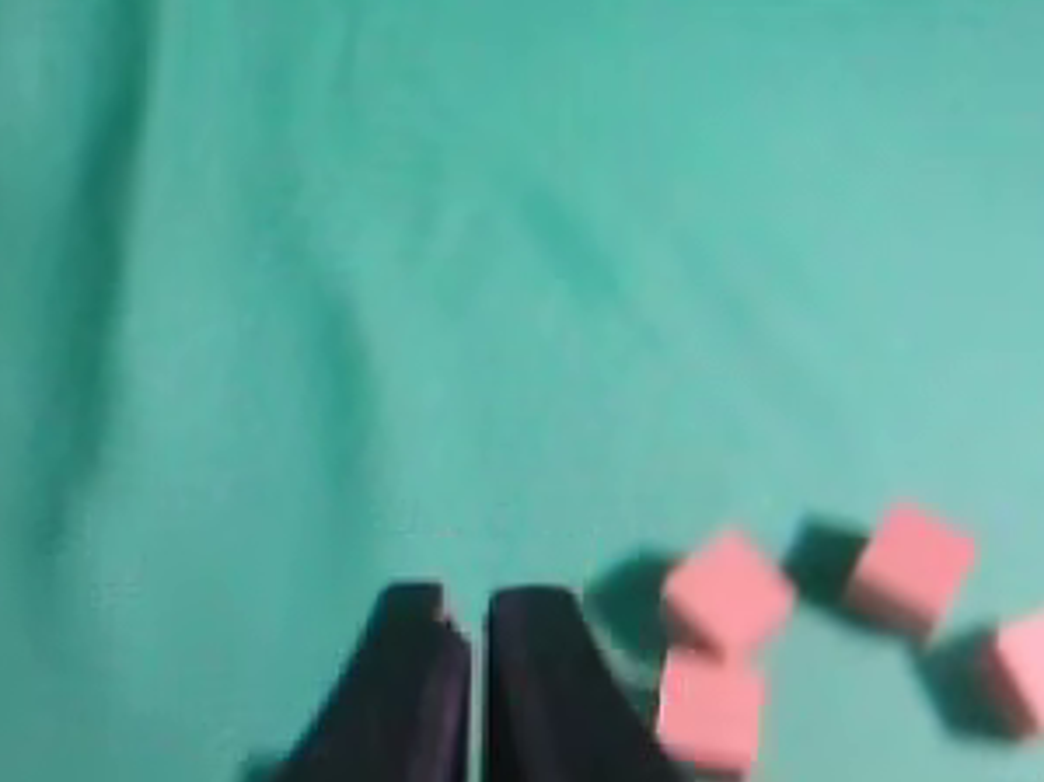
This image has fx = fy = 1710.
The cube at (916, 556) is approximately 1.1in in width.
